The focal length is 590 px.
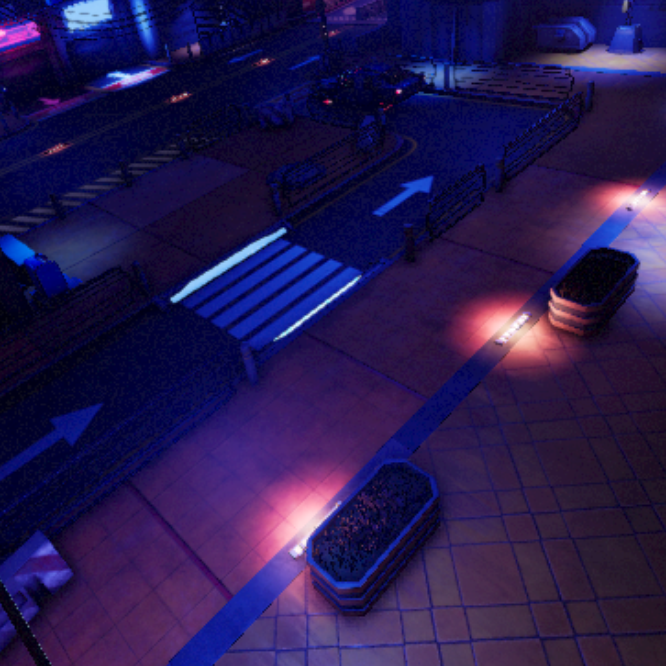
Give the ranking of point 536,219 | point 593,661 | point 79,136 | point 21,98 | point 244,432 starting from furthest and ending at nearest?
point 21,98 → point 79,136 → point 536,219 → point 244,432 → point 593,661

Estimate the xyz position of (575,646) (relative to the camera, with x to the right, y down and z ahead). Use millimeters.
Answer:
(3058, 3959, 8478)

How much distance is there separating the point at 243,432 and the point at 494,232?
8.81 meters

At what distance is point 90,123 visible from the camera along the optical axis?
29.1m

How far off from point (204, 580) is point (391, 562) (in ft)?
9.74

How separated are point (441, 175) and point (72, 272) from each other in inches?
482

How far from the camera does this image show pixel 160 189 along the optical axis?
20980mm

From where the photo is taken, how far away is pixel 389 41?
106 ft

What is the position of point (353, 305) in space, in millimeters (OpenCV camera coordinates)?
(437, -737, 14372)

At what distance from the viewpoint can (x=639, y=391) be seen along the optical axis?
1148cm

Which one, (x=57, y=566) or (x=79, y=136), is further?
(x=79, y=136)

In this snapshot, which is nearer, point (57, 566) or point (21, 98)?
point (57, 566)

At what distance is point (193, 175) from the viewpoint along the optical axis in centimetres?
2161

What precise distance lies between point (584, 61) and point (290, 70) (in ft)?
48.8

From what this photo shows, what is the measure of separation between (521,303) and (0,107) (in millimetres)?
33024

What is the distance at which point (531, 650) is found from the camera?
8.49m

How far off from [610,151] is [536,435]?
39.1 feet

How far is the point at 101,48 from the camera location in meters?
37.5

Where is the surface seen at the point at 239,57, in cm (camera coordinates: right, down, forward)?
(-603, -1772, 3541)

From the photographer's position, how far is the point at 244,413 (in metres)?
12.1

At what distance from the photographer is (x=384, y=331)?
13535mm

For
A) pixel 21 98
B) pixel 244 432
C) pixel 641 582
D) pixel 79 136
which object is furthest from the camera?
pixel 21 98

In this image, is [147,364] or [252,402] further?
[147,364]
